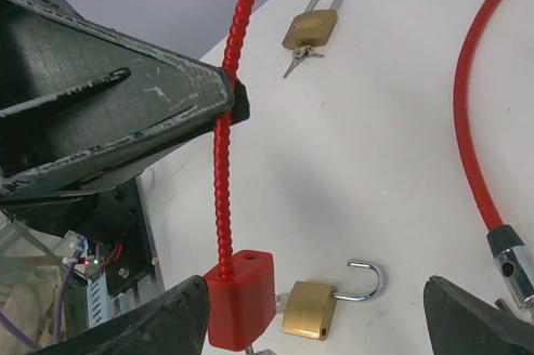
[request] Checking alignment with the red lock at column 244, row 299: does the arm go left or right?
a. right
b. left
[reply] b
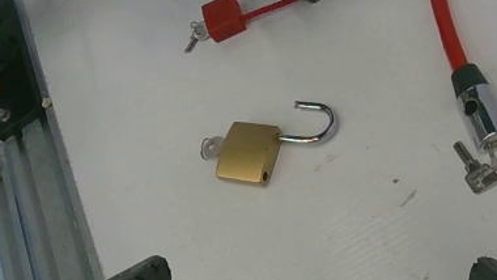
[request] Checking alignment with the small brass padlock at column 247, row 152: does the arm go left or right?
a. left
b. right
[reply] a
